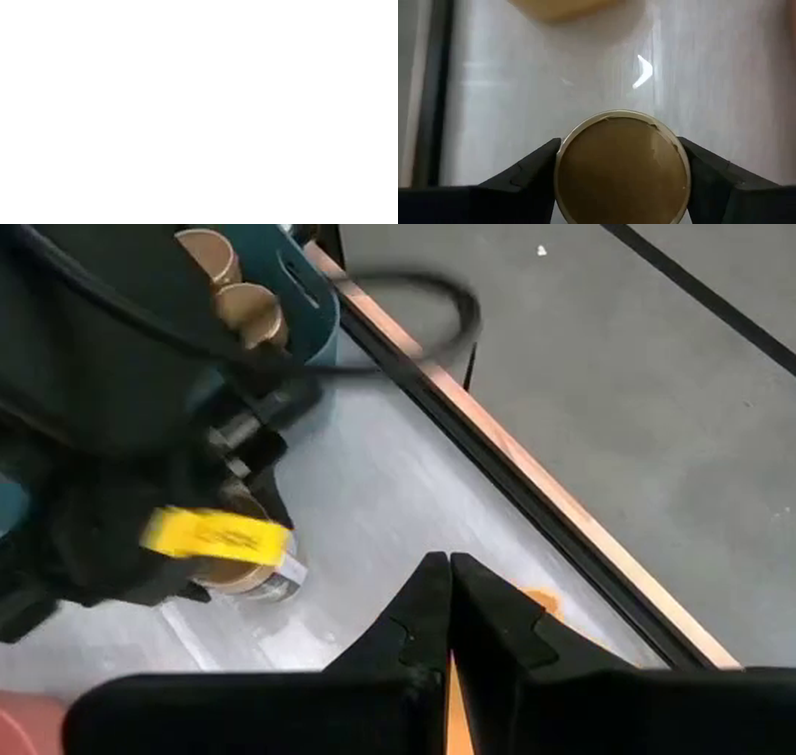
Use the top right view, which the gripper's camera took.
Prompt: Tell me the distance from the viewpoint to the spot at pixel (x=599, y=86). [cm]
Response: 21.1 cm

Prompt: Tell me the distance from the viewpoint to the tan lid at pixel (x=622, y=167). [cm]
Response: 8.5 cm

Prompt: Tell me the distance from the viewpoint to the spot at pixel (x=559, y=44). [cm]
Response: 21.9 cm

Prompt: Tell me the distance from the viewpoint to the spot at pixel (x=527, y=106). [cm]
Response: 21.4 cm

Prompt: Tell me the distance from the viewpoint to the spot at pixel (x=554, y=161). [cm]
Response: 8.8 cm

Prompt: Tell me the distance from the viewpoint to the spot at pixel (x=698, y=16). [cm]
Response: 21.2 cm

